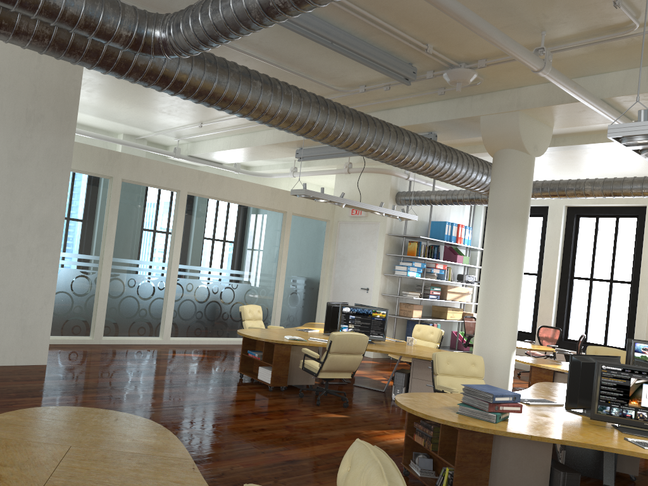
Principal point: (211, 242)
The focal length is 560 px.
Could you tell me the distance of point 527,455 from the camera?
454cm

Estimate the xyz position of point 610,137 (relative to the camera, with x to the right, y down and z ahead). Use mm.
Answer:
(2649, -704, 3725)

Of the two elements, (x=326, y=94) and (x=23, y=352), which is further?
(x=326, y=94)

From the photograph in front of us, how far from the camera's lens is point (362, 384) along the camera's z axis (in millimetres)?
9265

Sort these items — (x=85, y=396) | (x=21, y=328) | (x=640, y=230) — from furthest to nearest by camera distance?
(x=640, y=230) → (x=21, y=328) → (x=85, y=396)

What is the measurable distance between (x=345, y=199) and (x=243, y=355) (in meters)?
2.95

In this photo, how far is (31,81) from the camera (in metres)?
7.67

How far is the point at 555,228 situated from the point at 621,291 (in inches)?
259

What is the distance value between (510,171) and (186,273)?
609 cm

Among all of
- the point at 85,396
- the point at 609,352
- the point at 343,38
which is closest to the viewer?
the point at 343,38

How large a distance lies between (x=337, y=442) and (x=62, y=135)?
5.40 m

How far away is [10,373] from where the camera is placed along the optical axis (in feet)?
23.8

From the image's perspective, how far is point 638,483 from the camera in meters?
5.74

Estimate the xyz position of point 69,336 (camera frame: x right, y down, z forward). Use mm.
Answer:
(-2507, 1641, 9867)

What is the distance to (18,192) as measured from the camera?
7630 mm

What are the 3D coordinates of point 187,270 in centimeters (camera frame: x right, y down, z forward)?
(-49, 55, 1131)

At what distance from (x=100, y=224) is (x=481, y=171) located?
6.37 metres

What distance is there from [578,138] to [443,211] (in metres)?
4.83

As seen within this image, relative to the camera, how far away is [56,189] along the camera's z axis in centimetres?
795

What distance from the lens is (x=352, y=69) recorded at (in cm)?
734

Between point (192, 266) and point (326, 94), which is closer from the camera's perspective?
point (326, 94)

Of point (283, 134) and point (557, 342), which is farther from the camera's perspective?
point (557, 342)

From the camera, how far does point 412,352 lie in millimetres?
8256
